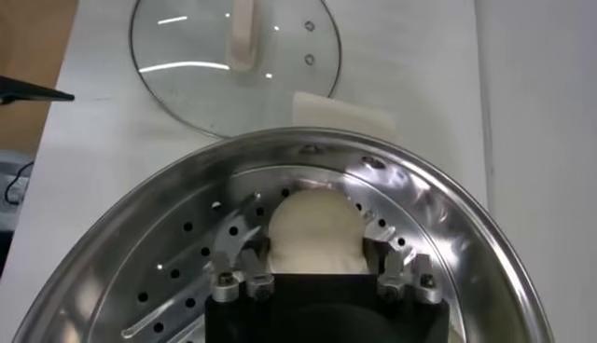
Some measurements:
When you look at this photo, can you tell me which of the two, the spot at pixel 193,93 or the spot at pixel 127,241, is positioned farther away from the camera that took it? spot at pixel 193,93
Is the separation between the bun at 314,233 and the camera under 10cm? no
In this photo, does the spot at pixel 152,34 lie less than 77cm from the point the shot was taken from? yes
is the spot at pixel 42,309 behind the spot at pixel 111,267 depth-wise no
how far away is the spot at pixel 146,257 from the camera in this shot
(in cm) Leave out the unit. 23.8
